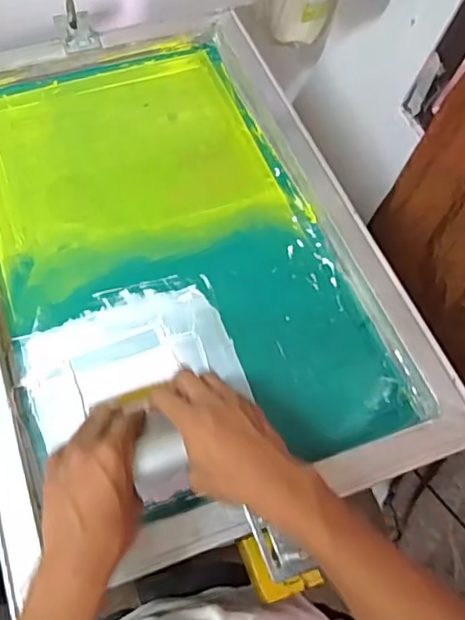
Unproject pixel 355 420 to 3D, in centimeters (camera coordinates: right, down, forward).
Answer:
(12.1, 11.1, 60.5)

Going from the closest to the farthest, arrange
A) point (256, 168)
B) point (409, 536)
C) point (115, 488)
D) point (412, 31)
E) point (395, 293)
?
point (115, 488) < point (395, 293) < point (256, 168) < point (412, 31) < point (409, 536)

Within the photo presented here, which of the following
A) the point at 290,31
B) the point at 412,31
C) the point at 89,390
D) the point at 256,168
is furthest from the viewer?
the point at 290,31

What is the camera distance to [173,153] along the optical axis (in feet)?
2.342

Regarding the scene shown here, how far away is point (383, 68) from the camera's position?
920 mm

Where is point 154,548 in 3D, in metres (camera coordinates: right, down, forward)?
(-0.071, 0.212, 0.515)

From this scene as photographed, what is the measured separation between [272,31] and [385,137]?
0.905 feet

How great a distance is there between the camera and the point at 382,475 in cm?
56.5

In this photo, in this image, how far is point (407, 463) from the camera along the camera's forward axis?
57.0 centimetres

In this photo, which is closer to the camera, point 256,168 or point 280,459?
point 280,459

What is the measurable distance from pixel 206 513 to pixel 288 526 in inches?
4.62

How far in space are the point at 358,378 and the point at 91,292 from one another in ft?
0.988

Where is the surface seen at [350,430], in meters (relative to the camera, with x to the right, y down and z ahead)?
(0.115, 0.120, 0.601)

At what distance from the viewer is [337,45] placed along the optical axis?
1.025m

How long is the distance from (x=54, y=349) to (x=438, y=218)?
605mm

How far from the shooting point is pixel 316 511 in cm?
42.2

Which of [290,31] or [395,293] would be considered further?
[290,31]

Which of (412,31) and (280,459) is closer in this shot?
(280,459)

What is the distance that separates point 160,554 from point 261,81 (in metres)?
0.591

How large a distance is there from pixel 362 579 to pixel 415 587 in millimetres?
32

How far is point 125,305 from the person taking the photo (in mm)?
620

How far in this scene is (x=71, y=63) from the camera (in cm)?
75.3

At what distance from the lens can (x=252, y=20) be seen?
3.248 ft
